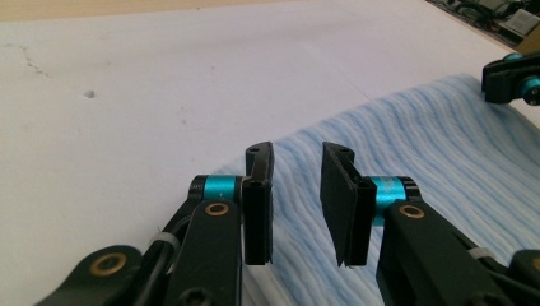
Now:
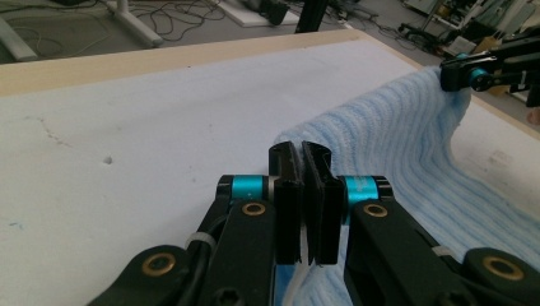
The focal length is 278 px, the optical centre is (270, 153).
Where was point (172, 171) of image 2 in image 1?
[161, 111]
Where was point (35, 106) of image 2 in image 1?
[18, 34]
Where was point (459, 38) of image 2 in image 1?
[520, 12]
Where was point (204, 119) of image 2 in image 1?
[207, 61]
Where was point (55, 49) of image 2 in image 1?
hidden
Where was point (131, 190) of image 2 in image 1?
[110, 126]
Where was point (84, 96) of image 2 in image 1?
[76, 29]
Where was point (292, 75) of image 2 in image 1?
[316, 25]
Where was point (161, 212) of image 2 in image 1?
[140, 152]
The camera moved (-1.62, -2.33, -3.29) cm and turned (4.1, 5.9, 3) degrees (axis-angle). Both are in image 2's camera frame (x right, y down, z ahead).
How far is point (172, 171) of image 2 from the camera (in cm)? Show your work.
In image 1: (161, 111)
Lens distortion: small
With the camera's turn undone = (161, 111) rotated by (-4.1, -5.9, -3) degrees = (126, 136)
Disparity in x = 126 - 172 = -46 px
Pixels from centre = 126 - 270 = -144 px
Depth = (focal length × move right - pixels from centre × move ahead) / disparity = (278 × (-1.62) - (-144) × (-3.29)) / (-46) = (-450.36 - 473.76) / (-46) = -924.12 / (-46) = 20.1 cm
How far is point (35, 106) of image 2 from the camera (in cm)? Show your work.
In image 1: (18, 34)
Lens distortion: small
With the camera's turn undone = (18, 34) rotated by (-4.1, -5.9, -3) degrees = (-38, 61)
Disparity in x = -38 - 35 = -73 px
Pixels from centre = -38 - 270 = -308 px
Depth = (focal length × move right - pixels from centre × move ahead) / disparity = (278 × (-1.62) - (-308) × (-3.29)) / (-73) = (-450.36 - 1013.32) / (-73) = -1463.68 / (-73) = 20.1 cm
